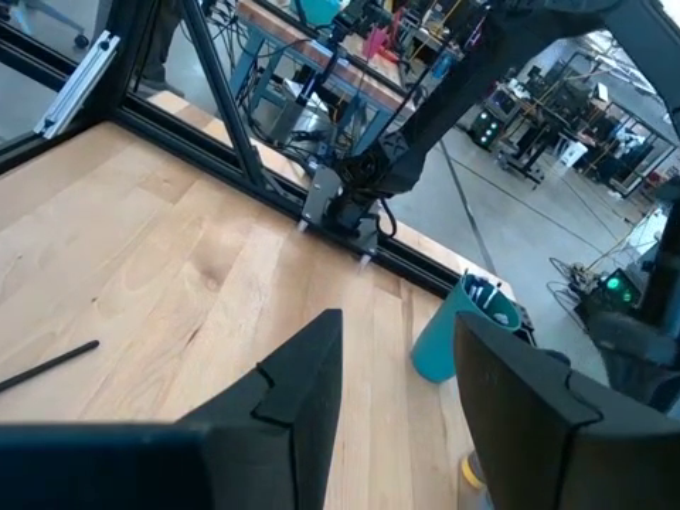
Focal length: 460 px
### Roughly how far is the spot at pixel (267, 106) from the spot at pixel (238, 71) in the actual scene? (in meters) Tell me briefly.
Best guess: 1.42 metres.

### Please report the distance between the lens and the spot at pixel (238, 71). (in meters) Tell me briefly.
Around 1.76 metres.

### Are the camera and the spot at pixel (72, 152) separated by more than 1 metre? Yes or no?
No.

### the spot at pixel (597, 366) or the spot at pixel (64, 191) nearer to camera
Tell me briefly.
I'd say the spot at pixel (64, 191).

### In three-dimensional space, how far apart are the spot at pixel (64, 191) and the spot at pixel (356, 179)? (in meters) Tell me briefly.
Estimated: 0.35 metres.

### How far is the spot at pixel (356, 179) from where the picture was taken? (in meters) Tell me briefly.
Approximately 0.64 metres.

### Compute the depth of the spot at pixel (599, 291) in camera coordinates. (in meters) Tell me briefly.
3.42 metres, roughly.

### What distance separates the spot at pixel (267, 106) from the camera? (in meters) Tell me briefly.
Around 3.14 metres.

